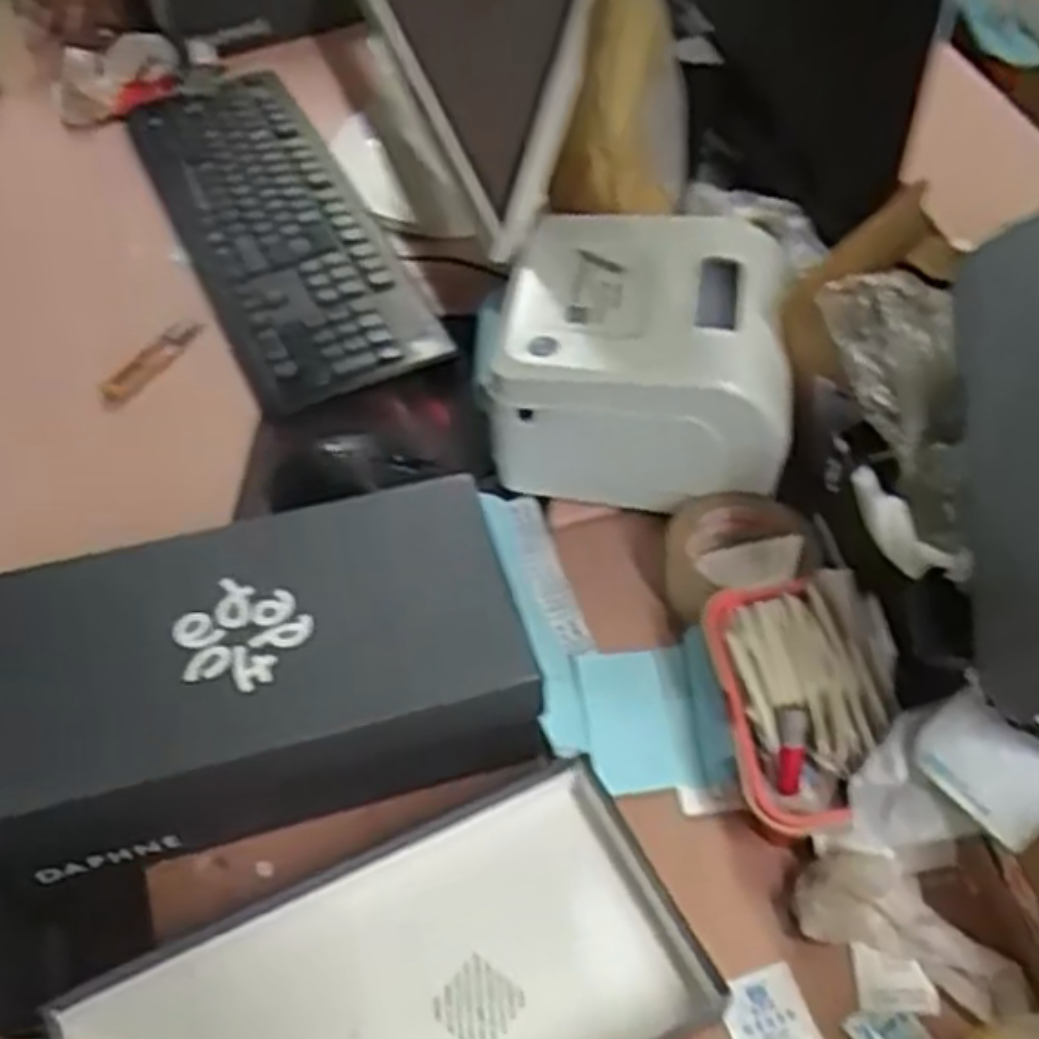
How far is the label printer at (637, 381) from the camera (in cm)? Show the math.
Endpoints: (481, 364), (789, 364)
Real span ≈ 21.5 cm
Apparent span = 789 - 481 = 308 px
Focal length ≈ 1110 px
Depth = focal length · real span / apparent span = 1110 · 21.5 / 308 = 77.5 cm
